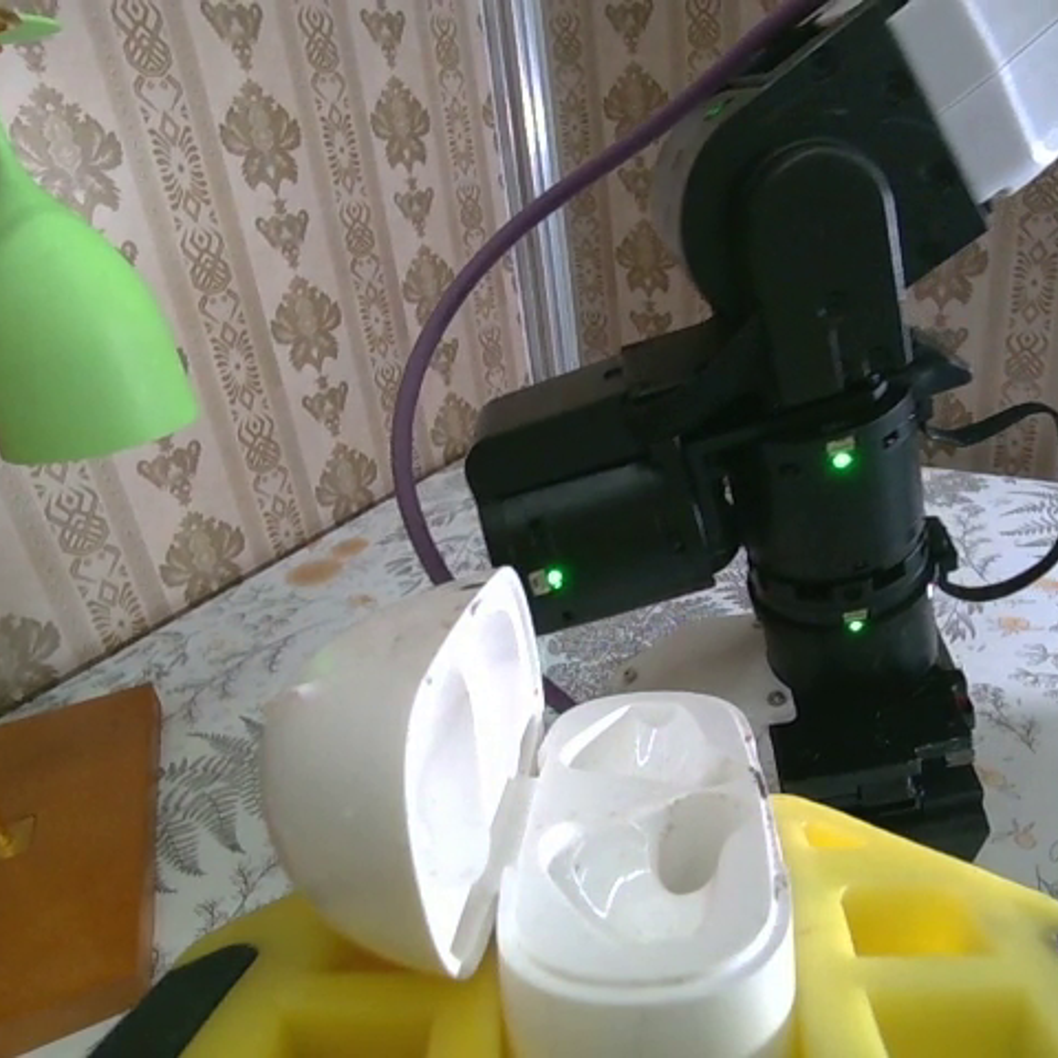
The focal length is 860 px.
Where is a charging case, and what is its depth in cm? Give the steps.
Pixel: (638, 882)
Opposite edges: (301, 683), (794, 983)
Apparent size = √((794 - 301)² + (983 - 683)²) = 577 px
Physical size ≈ 3.9 cm
Distance from the camera = focal length × physical size / apparent size = 860 × 3.9 / 577 = 5.8 cm
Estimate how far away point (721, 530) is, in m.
0.242
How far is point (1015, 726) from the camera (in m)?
0.430
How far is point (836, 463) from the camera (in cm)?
22.6
